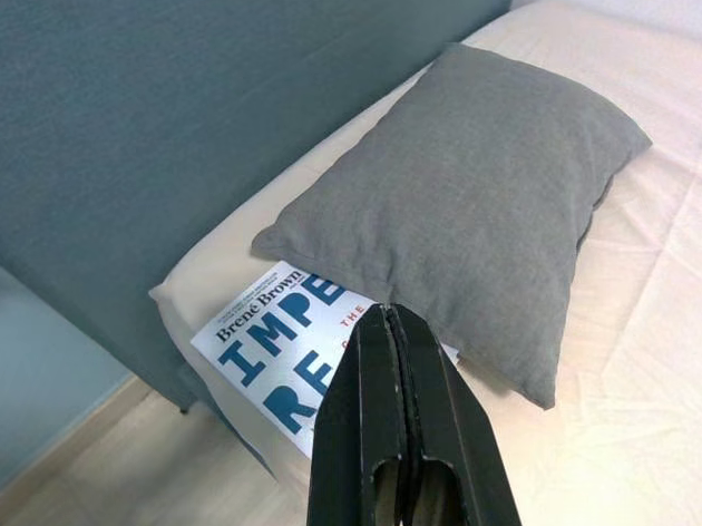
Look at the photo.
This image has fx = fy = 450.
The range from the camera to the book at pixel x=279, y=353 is 0.41 m.
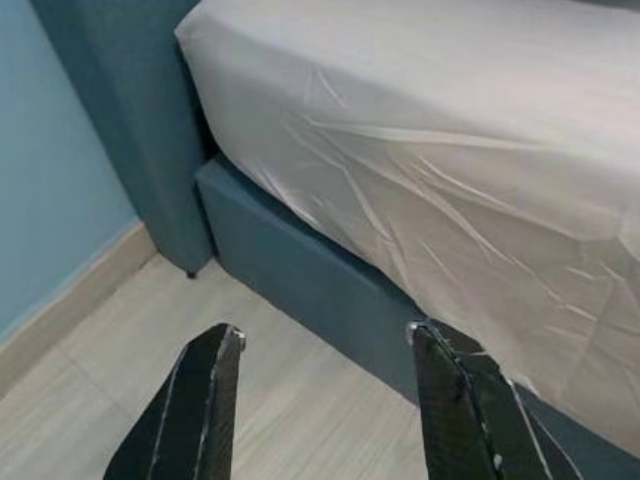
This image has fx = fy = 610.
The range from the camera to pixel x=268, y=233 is 0.68 m.
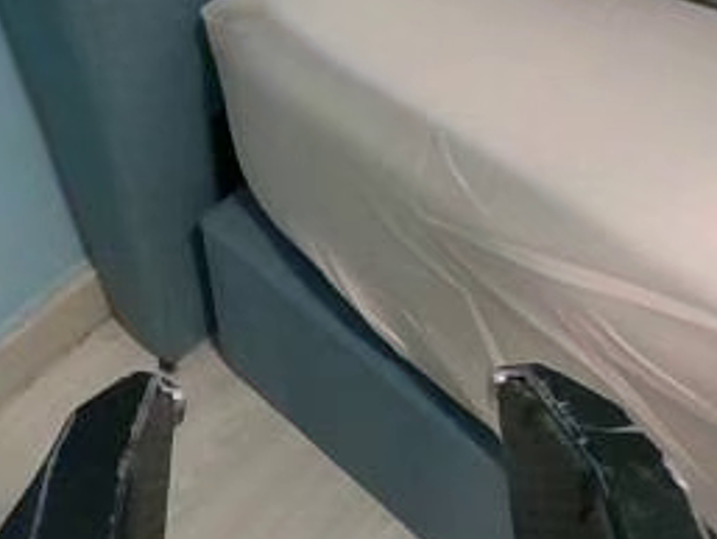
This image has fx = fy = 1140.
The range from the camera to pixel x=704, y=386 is 0.49 m.
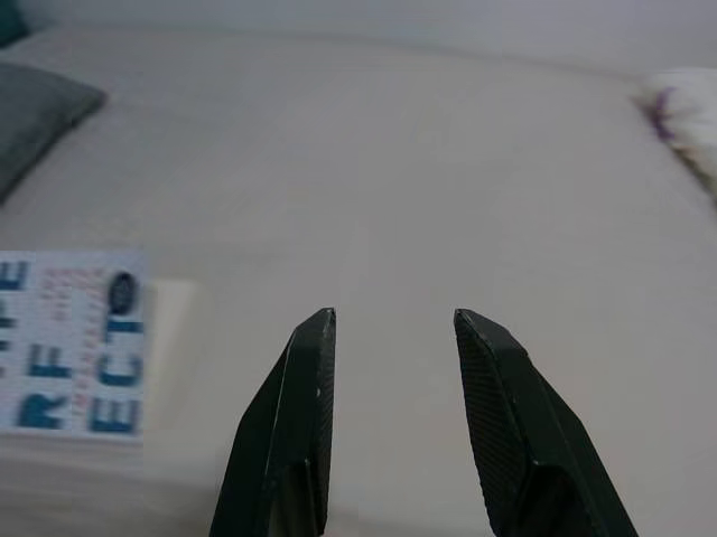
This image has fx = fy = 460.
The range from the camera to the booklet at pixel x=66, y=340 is 0.36 m.
